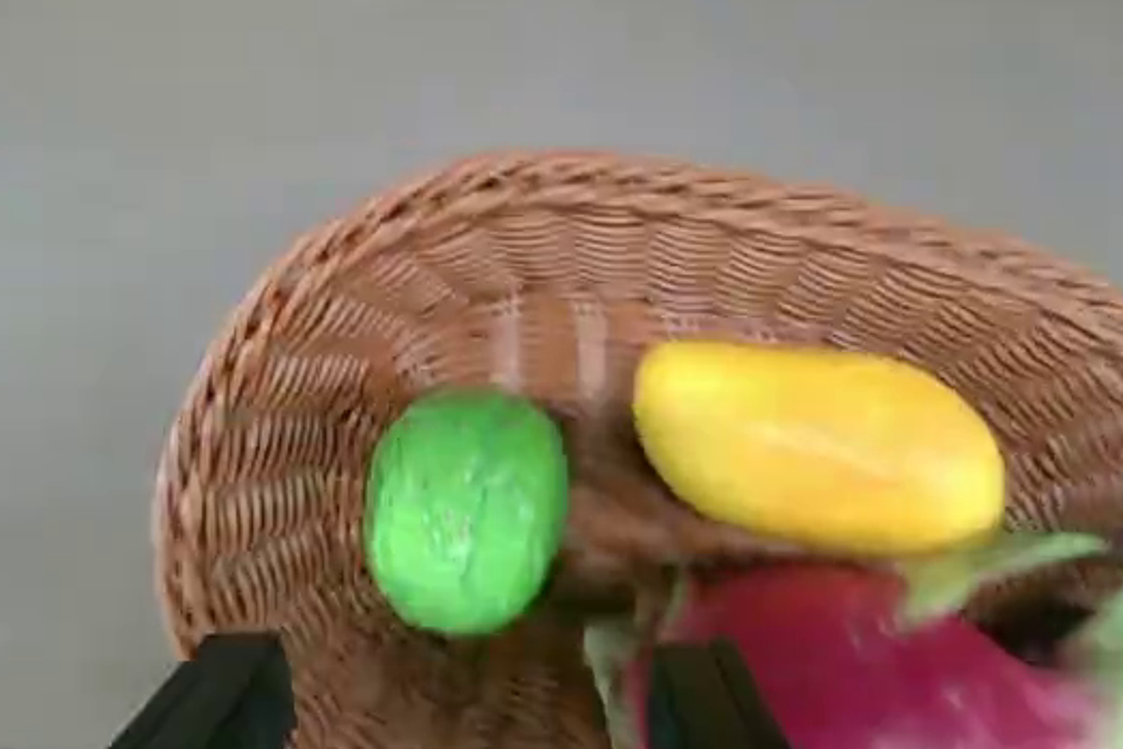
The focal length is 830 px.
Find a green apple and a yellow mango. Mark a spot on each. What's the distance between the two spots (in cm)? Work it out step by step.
Green apple: at (467, 513), depth: about 23.8 cm
Yellow mango: at (819, 449), depth: about 24.8 cm
Offset in the image plane: about 10.6 cm
Depth offset = 24.8 - 23.8 = 1.0 cm
Distance = sqrt(offset in the image plane^2 + depth offset^2) = sqrt(10.6^2 + 1.0^2) = 10.6 cm
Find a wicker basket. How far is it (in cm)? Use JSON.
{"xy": [567, 185], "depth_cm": 24.2}
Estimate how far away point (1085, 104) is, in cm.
30.5
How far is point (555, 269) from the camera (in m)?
0.284
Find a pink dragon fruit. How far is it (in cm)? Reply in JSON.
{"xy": [909, 700], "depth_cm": 20.7}
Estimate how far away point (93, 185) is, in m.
0.314
